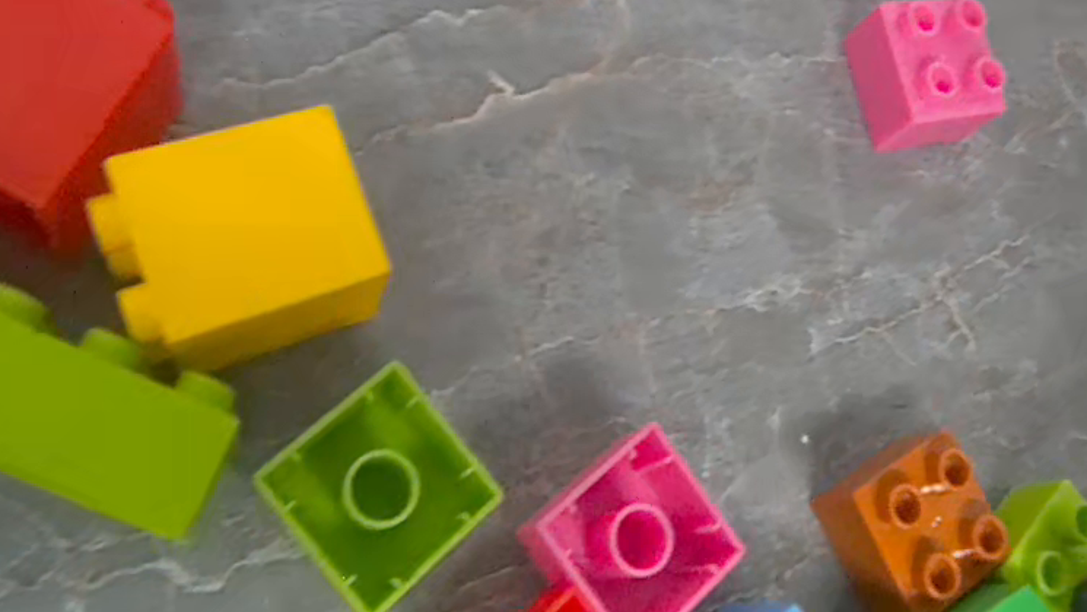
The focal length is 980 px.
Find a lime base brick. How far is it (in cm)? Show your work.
Location: (377, 491)
Edges: (323, 418), (437, 562)
Size in the image = sqrt((437 - 323)^2 + (562 - 418)^2) = 184 px
Actual size: about 3.2 cm
Distance from the camera = focal length * actual size / size in the image = 980 * 3.2 / 184 = 17.0 cm
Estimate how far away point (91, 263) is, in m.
0.187
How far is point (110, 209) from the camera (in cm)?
16.5
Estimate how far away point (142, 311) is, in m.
0.163
